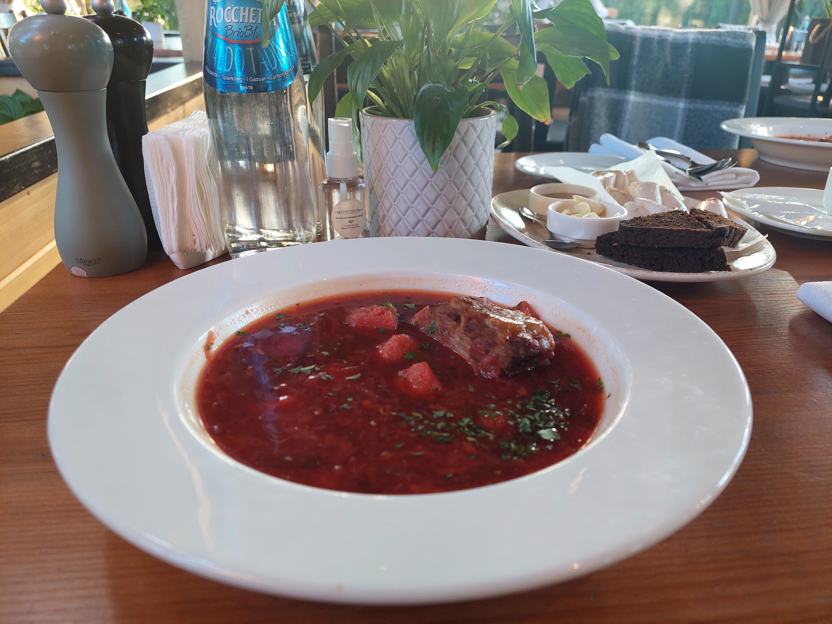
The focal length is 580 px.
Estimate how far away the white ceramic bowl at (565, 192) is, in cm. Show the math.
Edges: (528, 208), (596, 191)
Real size ~ 6.6 cm
Size in pixels = sqrt((596 - 528)**2 + (208 - 191)**2) = 70 px
Distance = focal length * real size / size in pixels = 580 * 6.6 / 70 = 54.7 cm
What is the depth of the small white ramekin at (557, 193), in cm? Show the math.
Edges: (528, 208), (592, 188)
Real size ~ 6.3 cm
Size in pixels = sqrt((592 - 528)**2 + (208 - 188)**2) = 67 px
Distance = focal length * real size / size in pixels = 580 * 6.3 / 67 = 54.5 cm
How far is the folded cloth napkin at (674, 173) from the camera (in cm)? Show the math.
Edges: (604, 134), (746, 187)
Real size ~ 20.5 cm
Size in pixels = sqrt((746 - 604)**2 + (187 - 134)**2) = 152 px
Distance = focal length * real size / size in pixels = 580 * 20.5 / 152 = 78.2 cm
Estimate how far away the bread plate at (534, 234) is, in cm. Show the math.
Edges: (491, 216), (776, 254)
Real size ~ 26.2 cm
Size in pixels = sqrt((776 - 491)**2 + (254 - 216)**2) = 288 px
Distance = focal length * real size / size in pixels = 580 * 26.2 / 288 = 52.8 cm
